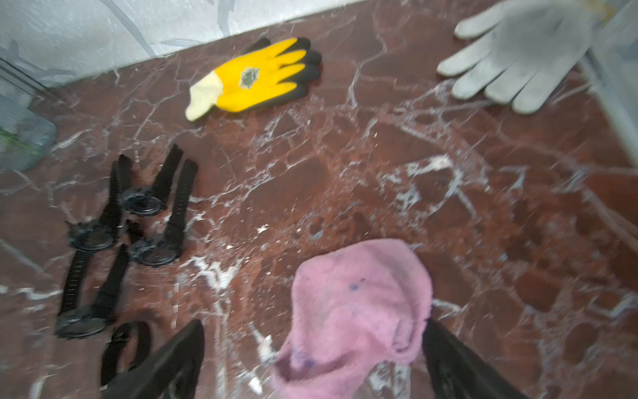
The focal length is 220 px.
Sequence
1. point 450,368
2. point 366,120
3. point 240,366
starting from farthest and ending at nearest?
1. point 366,120
2. point 240,366
3. point 450,368

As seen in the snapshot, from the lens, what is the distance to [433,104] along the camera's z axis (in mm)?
303

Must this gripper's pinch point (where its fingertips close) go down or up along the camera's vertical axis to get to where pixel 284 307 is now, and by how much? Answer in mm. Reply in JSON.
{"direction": "down", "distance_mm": 64}

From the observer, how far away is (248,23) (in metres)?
0.478

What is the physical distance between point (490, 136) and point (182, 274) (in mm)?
429

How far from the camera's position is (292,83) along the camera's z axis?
35.2 cm

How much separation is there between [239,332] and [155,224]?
213 mm

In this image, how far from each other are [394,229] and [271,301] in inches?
6.48

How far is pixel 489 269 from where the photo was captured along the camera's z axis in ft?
0.741

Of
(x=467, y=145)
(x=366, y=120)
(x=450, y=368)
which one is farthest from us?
(x=366, y=120)

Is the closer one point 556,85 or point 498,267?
point 498,267

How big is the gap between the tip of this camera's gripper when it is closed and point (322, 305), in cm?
13.5

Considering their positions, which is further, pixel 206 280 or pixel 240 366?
pixel 206 280

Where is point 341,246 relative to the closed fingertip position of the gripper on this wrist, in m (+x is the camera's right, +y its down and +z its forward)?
(0.035, 0.000, 0.174)

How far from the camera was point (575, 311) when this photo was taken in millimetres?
200

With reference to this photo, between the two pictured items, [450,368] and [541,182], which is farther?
[541,182]

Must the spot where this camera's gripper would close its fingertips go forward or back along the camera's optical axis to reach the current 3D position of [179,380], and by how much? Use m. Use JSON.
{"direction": "back", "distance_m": 0.018}

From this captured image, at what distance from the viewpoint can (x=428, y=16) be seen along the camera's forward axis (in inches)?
14.10

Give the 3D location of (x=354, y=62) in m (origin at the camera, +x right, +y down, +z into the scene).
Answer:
(0.069, -0.209, 0.362)

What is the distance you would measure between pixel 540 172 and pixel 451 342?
277mm

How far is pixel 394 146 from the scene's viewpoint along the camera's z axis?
11.65 inches

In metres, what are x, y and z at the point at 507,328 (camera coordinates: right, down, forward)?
(0.182, 0.109, 0.207)

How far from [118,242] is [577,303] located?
1.867 feet

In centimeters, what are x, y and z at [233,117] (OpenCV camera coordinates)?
(-13.5, -13.4, 38.6)

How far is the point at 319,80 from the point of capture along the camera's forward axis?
36.8 centimetres

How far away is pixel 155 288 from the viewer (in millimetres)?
313

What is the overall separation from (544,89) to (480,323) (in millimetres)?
265
